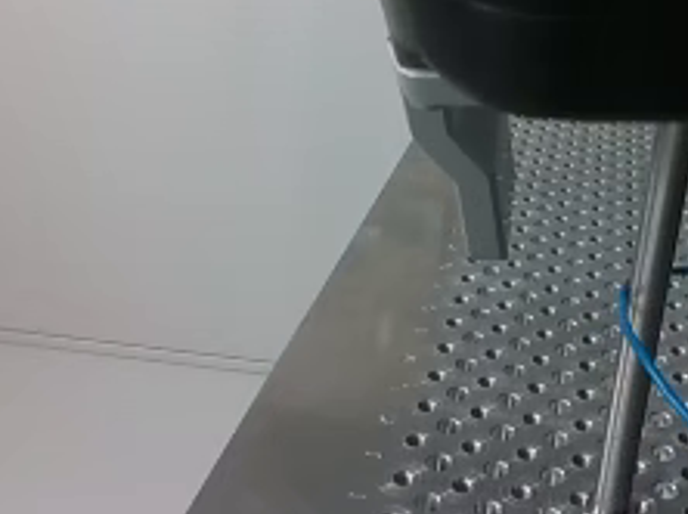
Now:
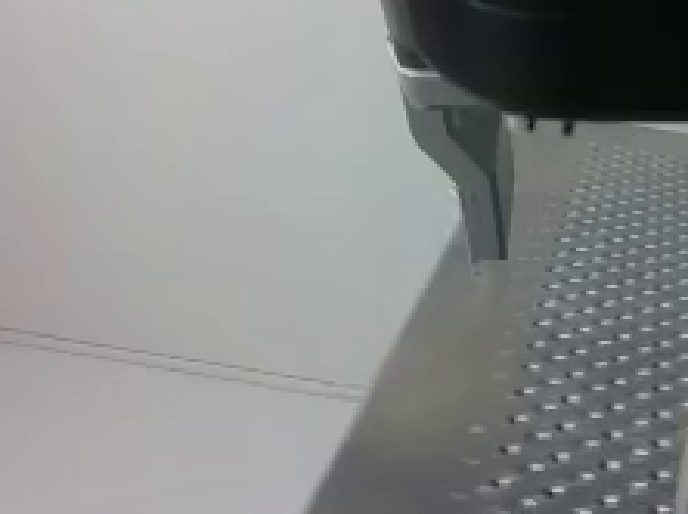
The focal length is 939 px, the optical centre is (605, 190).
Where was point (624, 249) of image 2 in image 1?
[559, 216]
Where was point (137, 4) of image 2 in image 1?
out of view
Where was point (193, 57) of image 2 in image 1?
[114, 25]
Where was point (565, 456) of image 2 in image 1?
[479, 444]
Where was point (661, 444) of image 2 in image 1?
[585, 425]
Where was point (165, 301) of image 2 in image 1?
[101, 281]
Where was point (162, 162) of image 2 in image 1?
[88, 137]
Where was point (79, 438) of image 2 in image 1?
[15, 425]
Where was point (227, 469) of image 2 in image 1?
[172, 451]
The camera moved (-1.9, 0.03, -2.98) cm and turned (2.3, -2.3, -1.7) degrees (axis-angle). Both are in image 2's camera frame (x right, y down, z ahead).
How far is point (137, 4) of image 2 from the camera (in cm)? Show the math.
Same point in image 1: out of view, so can't triangulate
Depth ≈ 124.5 cm
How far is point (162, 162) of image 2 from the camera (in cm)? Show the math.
Same point in image 1: (88, 137)
Lens distortion: small
Without the rotation = (88, 137) rotated by (-2.3, 2.3, 1.7) degrees = (138, 161)
Disparity in x = 138 - 162 = -24 px
Pixels from centre = 138 - 605 = -467 px
Depth = (focal length · move right - pixels from centre · move ahead) / disparity = (939 · (-1.9) - (-467) · (-2.98)) / (-24) = (-1784.1 - 1391.66) / (-24) = -3175.76 / (-24) = 132.3 cm
